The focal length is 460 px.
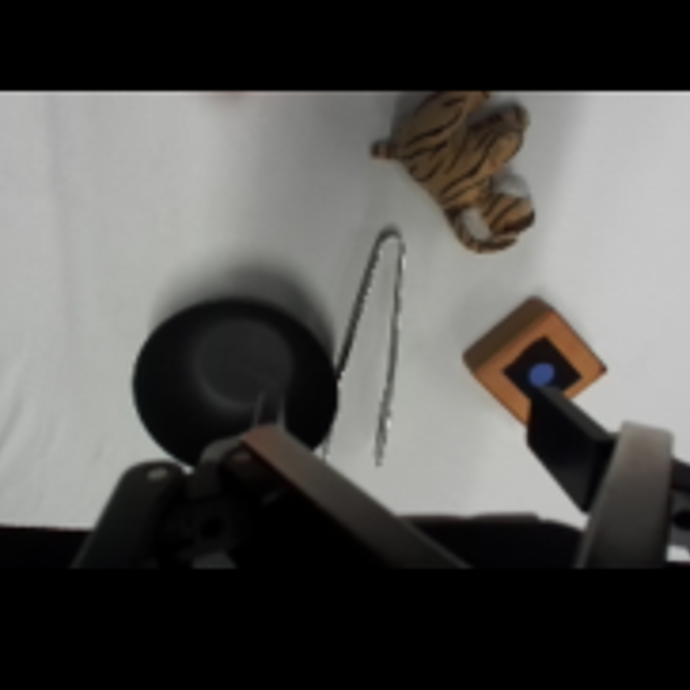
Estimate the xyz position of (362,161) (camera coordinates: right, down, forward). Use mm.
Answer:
(14, -154, 381)

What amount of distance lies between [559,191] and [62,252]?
0.435 metres

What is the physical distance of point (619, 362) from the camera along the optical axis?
0.473 m

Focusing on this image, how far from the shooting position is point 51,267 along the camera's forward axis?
39.1 cm

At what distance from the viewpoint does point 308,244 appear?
1.325 feet

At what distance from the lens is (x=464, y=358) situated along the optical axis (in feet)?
1.494

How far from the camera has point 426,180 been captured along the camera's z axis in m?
0.349

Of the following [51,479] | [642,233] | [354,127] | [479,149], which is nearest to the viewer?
[479,149]

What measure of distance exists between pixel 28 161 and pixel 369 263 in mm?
297

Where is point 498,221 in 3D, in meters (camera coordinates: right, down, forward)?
(0.117, -0.095, 0.357)

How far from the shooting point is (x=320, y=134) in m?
0.370

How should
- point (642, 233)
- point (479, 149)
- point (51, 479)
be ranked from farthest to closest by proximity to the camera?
1. point (51, 479)
2. point (642, 233)
3. point (479, 149)

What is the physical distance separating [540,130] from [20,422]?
556mm

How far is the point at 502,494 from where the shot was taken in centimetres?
53.1

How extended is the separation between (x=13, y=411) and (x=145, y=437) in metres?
0.132

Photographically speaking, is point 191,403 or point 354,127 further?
point 191,403

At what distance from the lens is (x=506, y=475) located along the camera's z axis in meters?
0.520

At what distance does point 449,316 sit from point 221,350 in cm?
21.8

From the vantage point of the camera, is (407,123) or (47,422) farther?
(47,422)

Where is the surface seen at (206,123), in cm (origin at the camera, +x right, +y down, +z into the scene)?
(-11.2, -17.9, 35.9)

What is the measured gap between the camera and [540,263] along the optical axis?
428mm

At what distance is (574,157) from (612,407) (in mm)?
258

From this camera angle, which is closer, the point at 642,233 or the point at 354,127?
the point at 354,127
